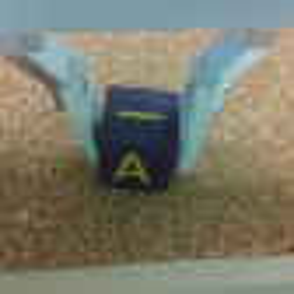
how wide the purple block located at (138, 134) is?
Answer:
0.033 metres.
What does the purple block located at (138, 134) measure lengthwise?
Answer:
0.047 metres.
